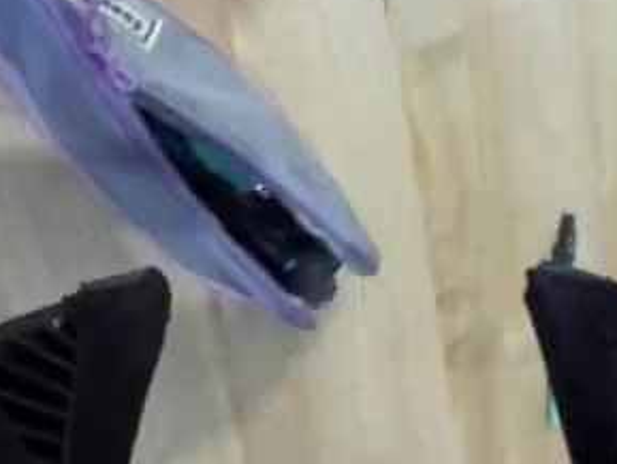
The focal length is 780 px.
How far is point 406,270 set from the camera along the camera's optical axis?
0.46m

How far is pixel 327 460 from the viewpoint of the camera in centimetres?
46.5

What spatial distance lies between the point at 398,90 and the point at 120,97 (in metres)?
0.20

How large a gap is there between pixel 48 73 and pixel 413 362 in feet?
0.90

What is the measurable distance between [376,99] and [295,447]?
207 mm

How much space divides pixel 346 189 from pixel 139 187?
146 millimetres

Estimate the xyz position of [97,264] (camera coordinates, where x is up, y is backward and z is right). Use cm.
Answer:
(-1.6, -39.7, -10.6)

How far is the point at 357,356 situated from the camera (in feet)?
1.51

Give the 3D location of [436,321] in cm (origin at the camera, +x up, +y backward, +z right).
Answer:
(-5.5, -47.8, 7.9)

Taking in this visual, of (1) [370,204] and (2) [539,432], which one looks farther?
(2) [539,432]

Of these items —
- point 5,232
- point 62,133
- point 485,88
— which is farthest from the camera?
point 485,88

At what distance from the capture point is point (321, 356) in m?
0.45

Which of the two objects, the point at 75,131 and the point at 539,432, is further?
the point at 539,432

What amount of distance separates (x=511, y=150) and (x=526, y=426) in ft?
0.61

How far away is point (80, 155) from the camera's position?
0.35m

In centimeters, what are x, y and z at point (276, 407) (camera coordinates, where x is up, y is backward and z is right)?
(-10.0, -44.7, -1.8)

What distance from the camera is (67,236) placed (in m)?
0.39

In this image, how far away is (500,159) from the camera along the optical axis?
476 mm

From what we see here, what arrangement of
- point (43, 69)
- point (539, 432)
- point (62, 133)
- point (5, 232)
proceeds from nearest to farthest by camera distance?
point (43, 69)
point (62, 133)
point (5, 232)
point (539, 432)

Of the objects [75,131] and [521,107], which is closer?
[75,131]

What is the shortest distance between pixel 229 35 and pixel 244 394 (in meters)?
0.20

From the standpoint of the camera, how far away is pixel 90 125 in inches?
12.50

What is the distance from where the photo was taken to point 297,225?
386 millimetres
